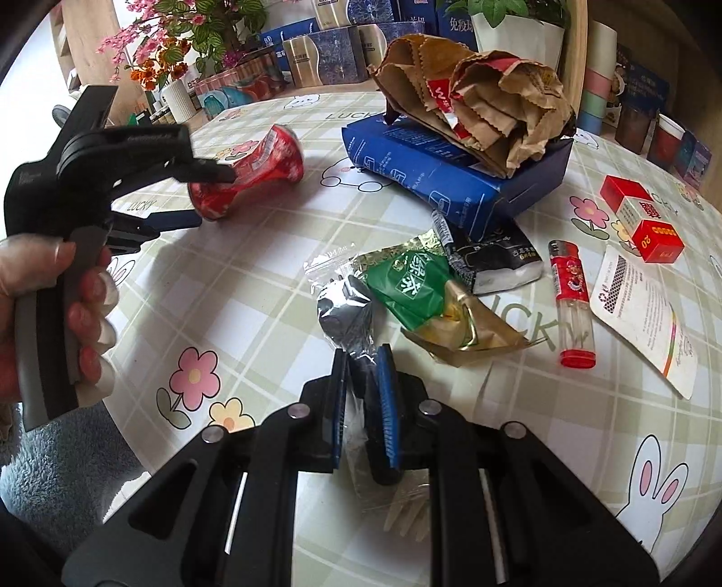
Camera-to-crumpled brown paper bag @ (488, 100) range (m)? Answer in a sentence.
The camera is 0.086 metres from the crumpled brown paper bag @ (488, 100).
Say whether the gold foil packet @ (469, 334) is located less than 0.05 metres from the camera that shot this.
nope
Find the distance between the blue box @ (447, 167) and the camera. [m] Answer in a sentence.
It's about 0.136 metres away.
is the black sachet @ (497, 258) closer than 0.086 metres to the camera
nope
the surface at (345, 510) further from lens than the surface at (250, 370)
nope
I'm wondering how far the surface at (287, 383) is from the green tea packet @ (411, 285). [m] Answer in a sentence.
It's about 0.079 metres.
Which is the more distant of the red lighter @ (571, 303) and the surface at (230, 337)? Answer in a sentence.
The surface at (230, 337), it's more distant.
